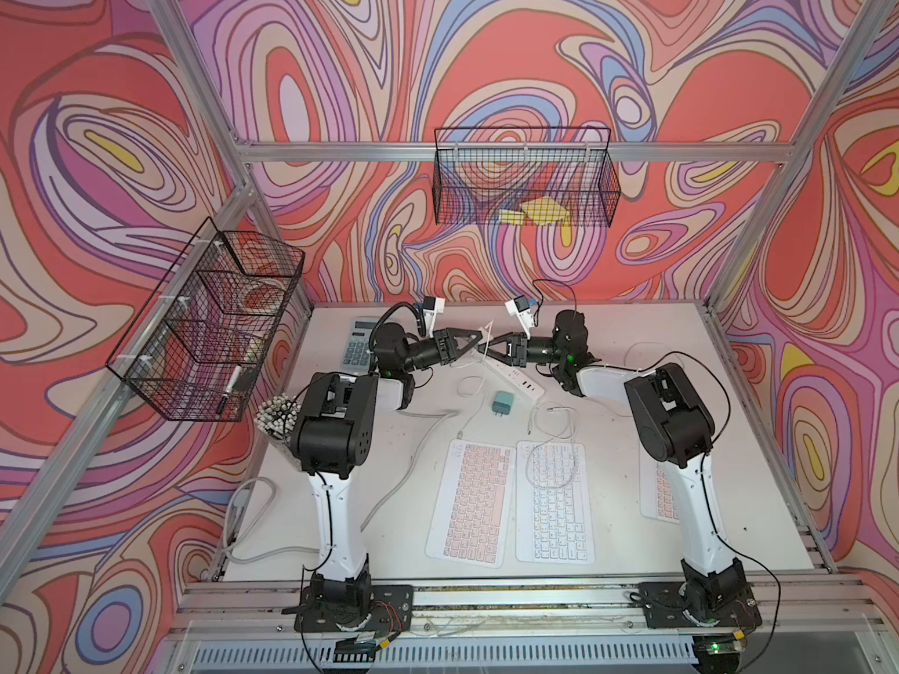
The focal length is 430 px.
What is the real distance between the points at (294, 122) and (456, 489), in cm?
83.3
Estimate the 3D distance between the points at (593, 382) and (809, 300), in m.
0.513
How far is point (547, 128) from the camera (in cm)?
90.9
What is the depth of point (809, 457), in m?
0.901
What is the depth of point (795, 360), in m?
0.934
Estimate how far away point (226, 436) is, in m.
0.903
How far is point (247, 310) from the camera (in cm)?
83.3
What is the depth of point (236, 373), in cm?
75.7
